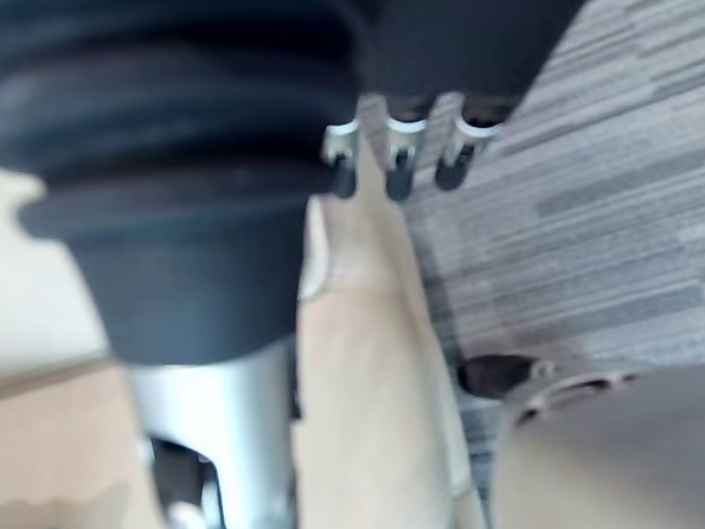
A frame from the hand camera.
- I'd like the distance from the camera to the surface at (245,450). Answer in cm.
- 6.4 centimetres
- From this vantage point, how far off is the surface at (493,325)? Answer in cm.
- 54.8 centimetres
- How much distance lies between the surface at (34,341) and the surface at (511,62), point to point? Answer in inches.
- 12.4 inches
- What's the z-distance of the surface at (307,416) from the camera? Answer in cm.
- 21.0 centimetres
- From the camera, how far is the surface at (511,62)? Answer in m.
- 0.080 metres
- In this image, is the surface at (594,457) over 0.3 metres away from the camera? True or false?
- false
